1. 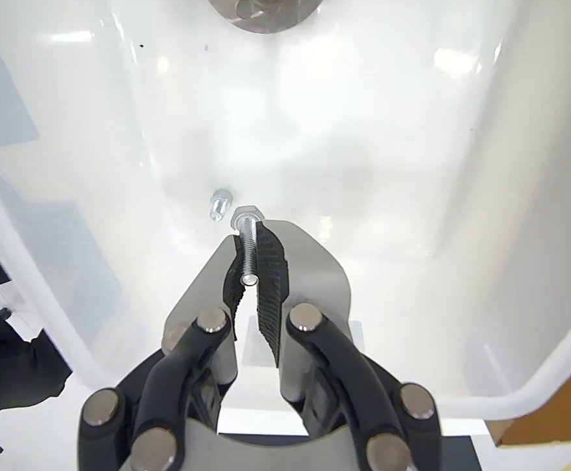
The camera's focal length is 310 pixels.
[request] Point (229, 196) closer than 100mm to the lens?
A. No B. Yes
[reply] A. No
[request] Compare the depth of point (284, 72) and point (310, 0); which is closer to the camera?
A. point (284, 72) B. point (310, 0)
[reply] B. point (310, 0)
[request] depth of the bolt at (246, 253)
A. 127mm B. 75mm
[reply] A. 127mm
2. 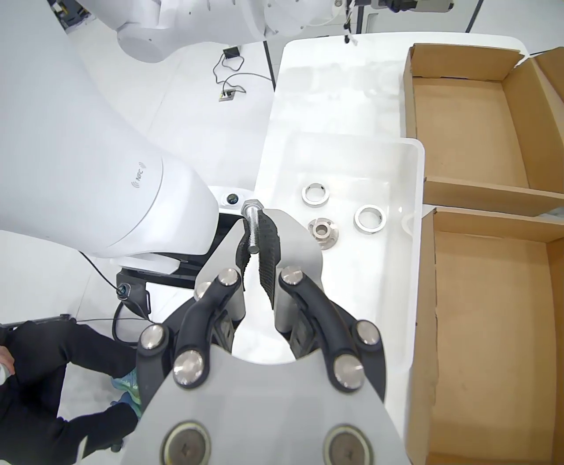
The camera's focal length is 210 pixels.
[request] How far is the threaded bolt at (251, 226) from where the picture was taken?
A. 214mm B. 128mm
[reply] B. 128mm
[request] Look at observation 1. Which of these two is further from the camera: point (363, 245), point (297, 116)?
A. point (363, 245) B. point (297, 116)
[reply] A. point (363, 245)
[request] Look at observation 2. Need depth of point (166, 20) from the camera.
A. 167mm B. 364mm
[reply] B. 364mm
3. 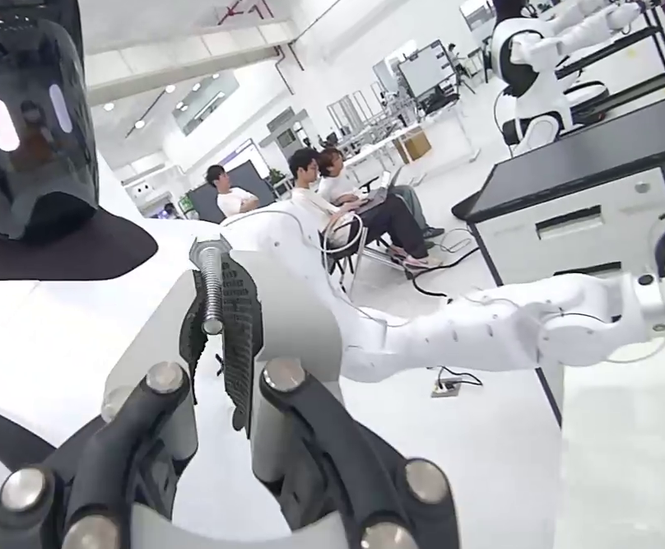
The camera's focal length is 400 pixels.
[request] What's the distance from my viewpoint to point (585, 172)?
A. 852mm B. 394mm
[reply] A. 852mm
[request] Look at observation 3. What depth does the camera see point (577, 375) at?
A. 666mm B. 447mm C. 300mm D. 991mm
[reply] A. 666mm
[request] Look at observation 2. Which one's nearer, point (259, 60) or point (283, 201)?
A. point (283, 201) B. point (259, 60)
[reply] A. point (283, 201)
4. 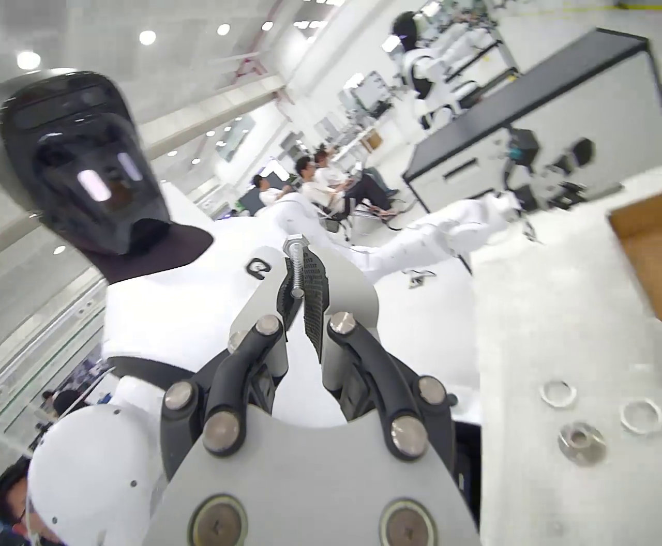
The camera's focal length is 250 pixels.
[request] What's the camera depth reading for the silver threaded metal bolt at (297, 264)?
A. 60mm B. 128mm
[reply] B. 128mm
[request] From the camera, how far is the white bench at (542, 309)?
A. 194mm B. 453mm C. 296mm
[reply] B. 453mm
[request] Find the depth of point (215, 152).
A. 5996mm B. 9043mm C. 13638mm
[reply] A. 5996mm
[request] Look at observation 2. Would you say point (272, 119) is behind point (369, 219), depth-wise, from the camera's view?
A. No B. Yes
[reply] B. Yes
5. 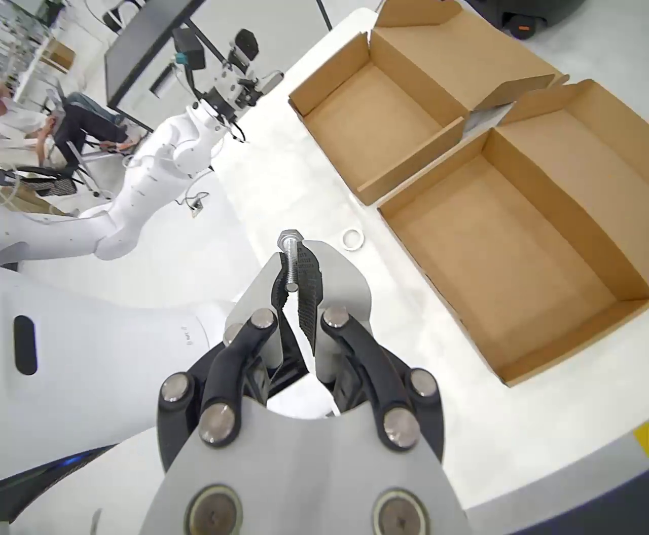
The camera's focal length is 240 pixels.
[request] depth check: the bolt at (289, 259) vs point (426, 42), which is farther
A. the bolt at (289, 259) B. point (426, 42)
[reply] B. point (426, 42)
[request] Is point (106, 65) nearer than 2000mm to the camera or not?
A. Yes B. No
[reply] A. Yes
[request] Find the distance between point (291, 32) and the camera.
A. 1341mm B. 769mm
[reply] B. 769mm
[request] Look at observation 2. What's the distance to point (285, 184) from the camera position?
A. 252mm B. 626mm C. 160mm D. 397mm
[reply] D. 397mm
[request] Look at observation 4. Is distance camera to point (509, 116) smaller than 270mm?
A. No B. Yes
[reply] A. No
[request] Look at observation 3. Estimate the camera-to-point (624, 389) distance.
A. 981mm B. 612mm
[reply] B. 612mm
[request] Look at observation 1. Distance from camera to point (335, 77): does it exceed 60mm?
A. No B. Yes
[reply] B. Yes
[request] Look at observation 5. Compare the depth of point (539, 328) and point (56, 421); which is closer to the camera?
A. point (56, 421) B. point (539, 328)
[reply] A. point (56, 421)
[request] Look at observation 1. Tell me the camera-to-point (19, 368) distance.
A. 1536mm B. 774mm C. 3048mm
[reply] B. 774mm
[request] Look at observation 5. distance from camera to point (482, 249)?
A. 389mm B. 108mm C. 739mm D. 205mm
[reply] A. 389mm
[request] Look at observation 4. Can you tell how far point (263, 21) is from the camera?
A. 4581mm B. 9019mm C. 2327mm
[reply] A. 4581mm
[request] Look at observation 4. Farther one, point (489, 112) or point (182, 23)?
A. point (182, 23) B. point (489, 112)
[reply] A. point (182, 23)
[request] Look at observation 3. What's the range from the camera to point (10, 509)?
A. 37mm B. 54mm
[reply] B. 54mm
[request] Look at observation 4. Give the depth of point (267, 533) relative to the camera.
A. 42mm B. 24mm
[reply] A. 42mm
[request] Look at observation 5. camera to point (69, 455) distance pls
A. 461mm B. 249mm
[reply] B. 249mm
